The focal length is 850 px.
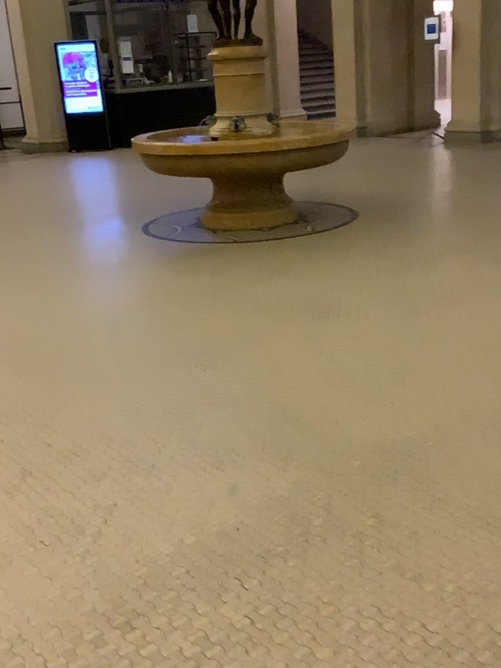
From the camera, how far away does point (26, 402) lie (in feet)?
12.6

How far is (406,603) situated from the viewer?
226 centimetres

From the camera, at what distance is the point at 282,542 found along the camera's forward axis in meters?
2.58

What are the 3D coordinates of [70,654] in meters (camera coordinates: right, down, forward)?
(-0.45, 0.81, 2.17)

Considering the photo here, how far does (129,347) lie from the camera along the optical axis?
447cm

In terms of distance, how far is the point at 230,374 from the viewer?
3985mm

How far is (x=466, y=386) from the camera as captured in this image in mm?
3635

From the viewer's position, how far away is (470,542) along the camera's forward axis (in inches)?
98.3

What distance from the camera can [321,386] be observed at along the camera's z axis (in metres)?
3.76

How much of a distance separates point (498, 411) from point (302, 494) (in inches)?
39.5

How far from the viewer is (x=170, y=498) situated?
2895 mm

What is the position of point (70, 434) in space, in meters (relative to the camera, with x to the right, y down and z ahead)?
(-0.72, 0.41, 3.47)

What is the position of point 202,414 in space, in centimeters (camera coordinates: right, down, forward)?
(-20, 34, 356)
